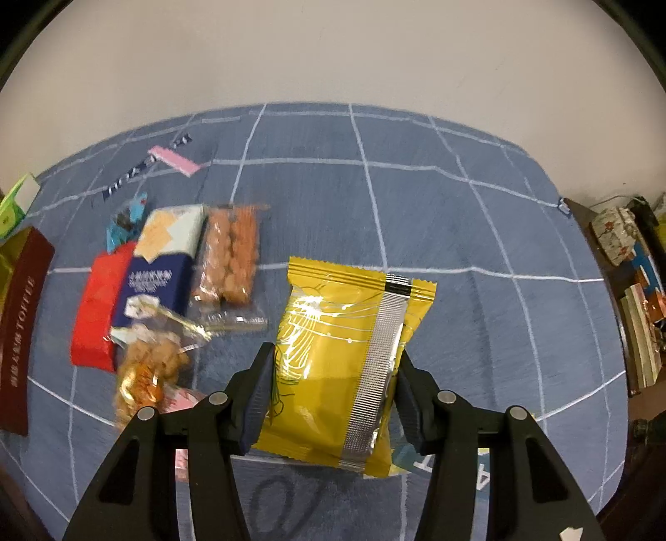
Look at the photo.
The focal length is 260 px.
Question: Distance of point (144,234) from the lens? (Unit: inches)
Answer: 6.5

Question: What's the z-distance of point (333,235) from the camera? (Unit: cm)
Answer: 19.3

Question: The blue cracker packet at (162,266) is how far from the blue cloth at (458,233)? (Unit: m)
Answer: 0.239

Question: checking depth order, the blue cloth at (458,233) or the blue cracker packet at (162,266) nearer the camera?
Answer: blue cracker packet

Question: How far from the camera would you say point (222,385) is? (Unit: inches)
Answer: 5.3

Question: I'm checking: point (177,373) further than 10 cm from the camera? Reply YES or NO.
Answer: YES

